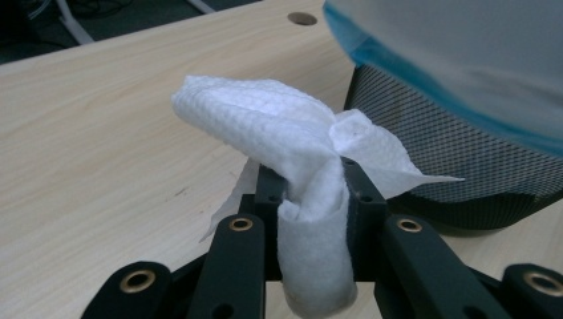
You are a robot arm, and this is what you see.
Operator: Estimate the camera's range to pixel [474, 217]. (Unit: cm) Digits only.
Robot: 22.4
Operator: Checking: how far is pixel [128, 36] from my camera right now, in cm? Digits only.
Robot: 37.1
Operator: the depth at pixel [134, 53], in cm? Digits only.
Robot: 34.9
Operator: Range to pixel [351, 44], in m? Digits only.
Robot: 0.182
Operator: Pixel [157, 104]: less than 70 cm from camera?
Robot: Yes.
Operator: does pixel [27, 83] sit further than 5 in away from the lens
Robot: Yes.
